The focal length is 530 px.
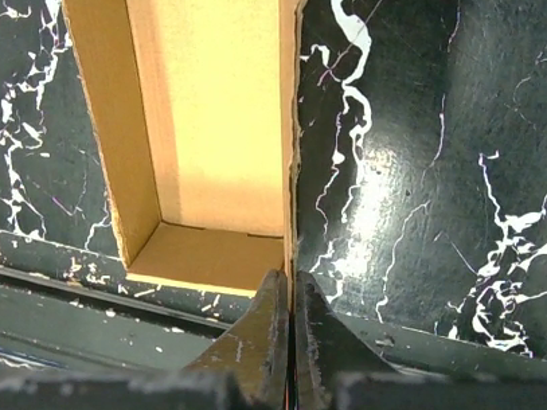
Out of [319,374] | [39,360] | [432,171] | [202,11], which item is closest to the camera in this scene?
[319,374]

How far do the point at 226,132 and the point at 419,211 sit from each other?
0.12 metres

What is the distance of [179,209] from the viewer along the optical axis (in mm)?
328

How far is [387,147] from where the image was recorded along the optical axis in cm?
29.9

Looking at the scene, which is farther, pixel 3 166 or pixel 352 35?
pixel 3 166

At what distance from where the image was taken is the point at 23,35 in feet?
1.06

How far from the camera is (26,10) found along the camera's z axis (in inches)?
12.53

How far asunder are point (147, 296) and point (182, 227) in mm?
82

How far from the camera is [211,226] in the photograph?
330mm

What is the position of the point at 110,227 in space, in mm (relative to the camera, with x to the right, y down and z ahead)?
(-109, 15, 358)

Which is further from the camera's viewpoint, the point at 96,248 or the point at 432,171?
the point at 96,248

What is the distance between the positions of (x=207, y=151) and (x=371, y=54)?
0.348 feet

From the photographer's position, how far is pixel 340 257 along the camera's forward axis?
32.9cm

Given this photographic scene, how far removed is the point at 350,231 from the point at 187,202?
101 mm

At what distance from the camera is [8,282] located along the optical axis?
396mm

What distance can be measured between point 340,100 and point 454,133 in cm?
6.6

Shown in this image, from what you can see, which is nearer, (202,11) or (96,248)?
(202,11)

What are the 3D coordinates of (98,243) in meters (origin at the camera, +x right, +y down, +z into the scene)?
(-0.119, 0.027, 0.365)

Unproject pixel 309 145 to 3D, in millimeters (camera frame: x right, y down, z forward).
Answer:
(22, -34, 309)

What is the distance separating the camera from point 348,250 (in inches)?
12.83

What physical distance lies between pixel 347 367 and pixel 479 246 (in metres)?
0.25

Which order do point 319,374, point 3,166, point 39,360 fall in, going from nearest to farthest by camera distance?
1. point 319,374
2. point 3,166
3. point 39,360

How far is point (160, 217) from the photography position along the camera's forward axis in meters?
0.33
